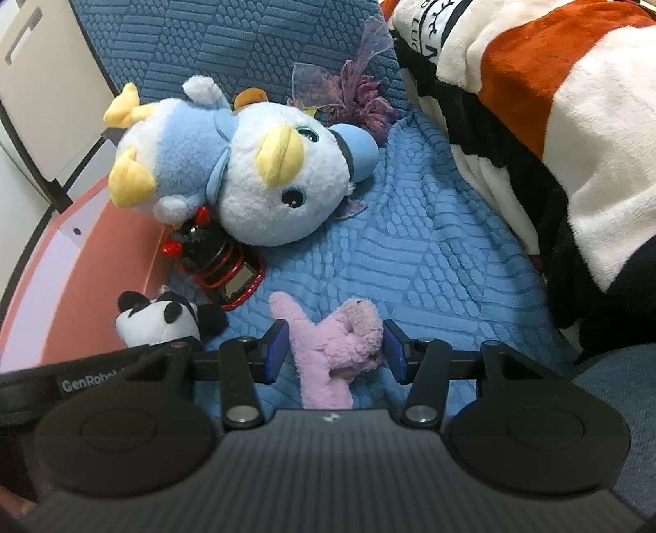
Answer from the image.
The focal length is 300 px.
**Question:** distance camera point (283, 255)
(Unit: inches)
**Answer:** That's 11.0 in.

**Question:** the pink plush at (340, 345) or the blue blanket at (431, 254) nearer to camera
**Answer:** The pink plush, it seems.

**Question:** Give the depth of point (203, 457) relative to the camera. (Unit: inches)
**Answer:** Roughly 1.6 in.

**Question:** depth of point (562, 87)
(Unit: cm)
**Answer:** 11.1 cm or so.

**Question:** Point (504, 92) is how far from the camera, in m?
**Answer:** Maybe 0.160 m.

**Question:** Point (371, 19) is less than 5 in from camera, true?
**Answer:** no

